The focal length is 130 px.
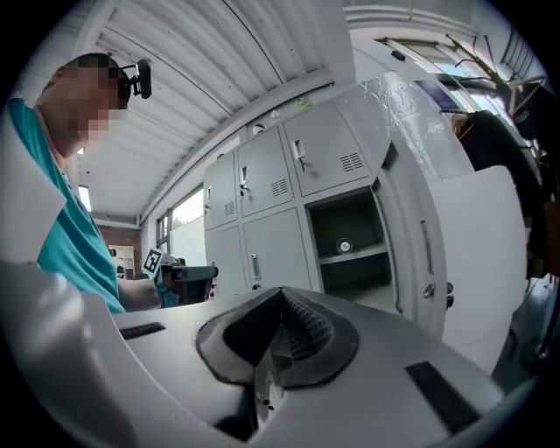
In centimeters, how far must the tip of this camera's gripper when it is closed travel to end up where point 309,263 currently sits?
36.6

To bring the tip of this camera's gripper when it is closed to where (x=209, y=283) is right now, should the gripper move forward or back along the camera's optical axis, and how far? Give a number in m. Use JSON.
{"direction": "forward", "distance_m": 0.179}

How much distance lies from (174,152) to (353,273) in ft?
9.028

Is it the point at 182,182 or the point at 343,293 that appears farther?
the point at 182,182

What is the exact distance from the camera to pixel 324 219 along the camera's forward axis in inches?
30.69

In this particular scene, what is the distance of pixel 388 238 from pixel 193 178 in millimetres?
2544

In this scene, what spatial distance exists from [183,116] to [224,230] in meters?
1.729

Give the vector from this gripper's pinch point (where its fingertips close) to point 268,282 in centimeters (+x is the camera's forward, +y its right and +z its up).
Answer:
(40.0, -5.0, -18.5)

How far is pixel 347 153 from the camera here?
1.404ft

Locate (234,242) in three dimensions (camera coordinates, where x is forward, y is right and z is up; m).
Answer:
(0.606, -0.225, -0.093)

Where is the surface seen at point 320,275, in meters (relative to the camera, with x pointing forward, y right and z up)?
(0.432, 0.134, -0.181)

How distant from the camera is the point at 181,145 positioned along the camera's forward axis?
1559 mm

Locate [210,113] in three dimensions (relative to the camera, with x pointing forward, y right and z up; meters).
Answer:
(1.245, -0.895, 1.375)

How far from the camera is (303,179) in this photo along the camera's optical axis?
0.494 meters

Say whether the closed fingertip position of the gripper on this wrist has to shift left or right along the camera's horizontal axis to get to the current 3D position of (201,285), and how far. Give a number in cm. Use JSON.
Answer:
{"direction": "left", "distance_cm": 18.6}

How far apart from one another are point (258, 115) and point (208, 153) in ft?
2.884

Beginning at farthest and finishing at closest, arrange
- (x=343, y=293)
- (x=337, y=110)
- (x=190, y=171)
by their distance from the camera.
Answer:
(x=190, y=171), (x=343, y=293), (x=337, y=110)

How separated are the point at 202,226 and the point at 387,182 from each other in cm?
235.3

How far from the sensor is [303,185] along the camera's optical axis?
1.612 feet

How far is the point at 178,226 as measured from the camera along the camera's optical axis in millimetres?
2460

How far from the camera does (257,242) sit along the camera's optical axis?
0.550 m

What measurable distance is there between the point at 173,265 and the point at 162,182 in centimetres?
311.2

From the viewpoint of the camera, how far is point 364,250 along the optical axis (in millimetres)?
421

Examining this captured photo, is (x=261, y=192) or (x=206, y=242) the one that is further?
(x=206, y=242)

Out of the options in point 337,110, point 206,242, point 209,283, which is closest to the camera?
point 209,283

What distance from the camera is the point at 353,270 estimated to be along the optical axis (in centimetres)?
71.8

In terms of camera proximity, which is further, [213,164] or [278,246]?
[213,164]
